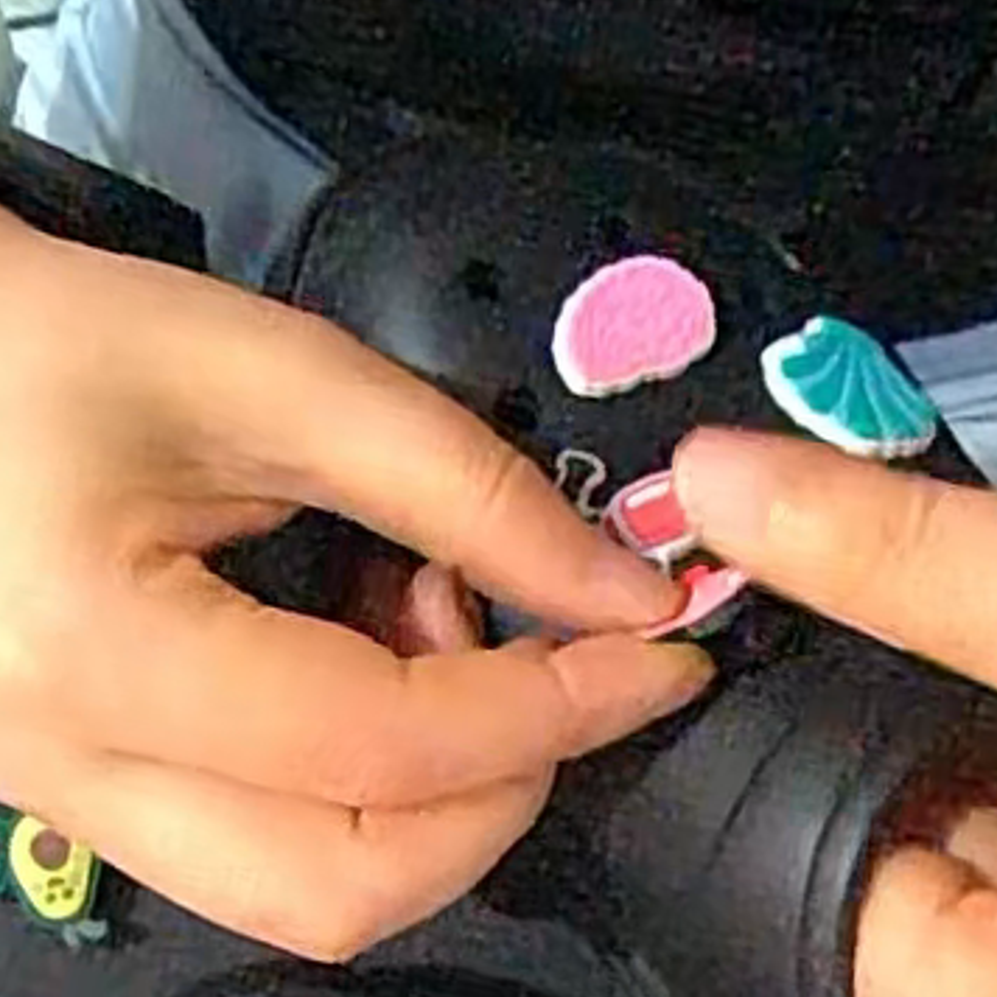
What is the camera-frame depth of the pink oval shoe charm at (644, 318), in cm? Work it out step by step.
Opposite edges: (554, 326), (716, 326)
Real size across the view ≈ 2.4 cm
Size in the image = 716 - 554 = 162 px
Focal length ≈ 1570 px
Distance = focal length · real size / size in the image = 1570 · 2.4 / 162 = 23.3 cm
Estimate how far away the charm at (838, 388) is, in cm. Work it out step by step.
Opposite edges: (788, 333), (912, 457)
Real size across the view ≈ 2.6 cm
Size in the image = √((912 - 788)² + (457 - 333)²) = 175 px
Distance = focal length · real size / size in the image = 1570 · 2.6 / 175 = 23.3 cm
